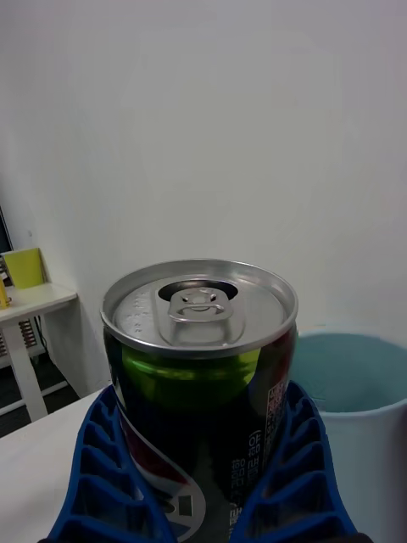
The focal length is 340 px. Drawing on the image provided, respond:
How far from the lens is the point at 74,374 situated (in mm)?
2209

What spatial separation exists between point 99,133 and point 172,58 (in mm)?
376

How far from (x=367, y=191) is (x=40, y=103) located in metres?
1.258

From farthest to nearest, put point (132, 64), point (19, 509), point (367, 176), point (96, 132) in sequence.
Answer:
1. point (96, 132)
2. point (132, 64)
3. point (19, 509)
4. point (367, 176)

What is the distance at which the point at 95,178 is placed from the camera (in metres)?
0.974

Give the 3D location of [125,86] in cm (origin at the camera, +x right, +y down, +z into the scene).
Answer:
(-15.9, -40.3, 70.8)

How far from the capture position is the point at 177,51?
0.547 meters

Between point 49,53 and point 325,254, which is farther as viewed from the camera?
point 49,53

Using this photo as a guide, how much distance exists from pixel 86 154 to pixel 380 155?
33.78 inches

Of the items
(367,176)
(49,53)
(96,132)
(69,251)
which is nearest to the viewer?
(367,176)

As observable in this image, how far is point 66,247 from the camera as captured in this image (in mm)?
1449

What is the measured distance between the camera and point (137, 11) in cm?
60.8

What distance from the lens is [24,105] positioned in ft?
4.472

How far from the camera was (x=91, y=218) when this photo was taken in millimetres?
1092

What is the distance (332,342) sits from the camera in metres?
0.411

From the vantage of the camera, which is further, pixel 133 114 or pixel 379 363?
pixel 133 114

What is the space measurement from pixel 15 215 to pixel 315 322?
7.686ft

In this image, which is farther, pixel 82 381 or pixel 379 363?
pixel 82 381

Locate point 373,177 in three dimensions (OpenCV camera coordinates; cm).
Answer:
(18.2, -10.1, 34.7)

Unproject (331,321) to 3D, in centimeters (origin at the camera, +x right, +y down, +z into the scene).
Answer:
(17.3, 6.3, 43.7)

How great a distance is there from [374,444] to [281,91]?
394 mm

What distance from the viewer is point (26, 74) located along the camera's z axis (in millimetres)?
1233

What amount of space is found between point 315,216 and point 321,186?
0.126 feet
